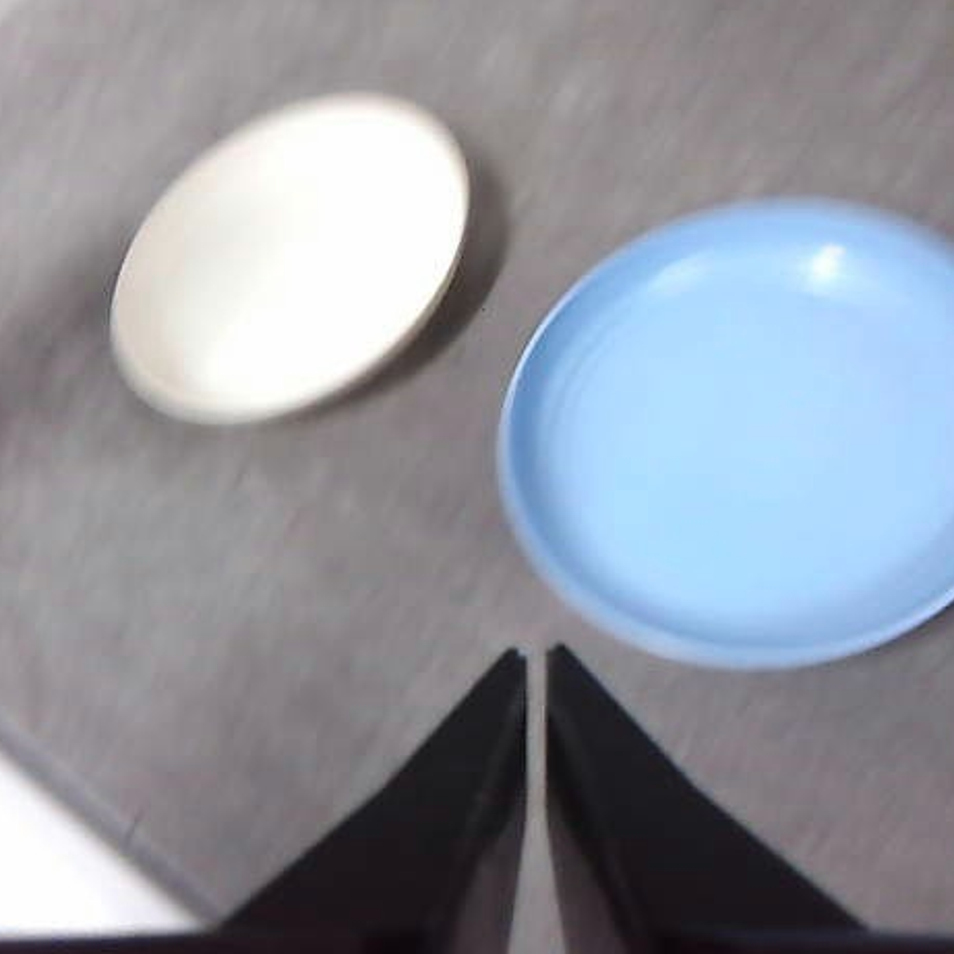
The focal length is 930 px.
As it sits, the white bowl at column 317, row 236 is 28 mm tall.
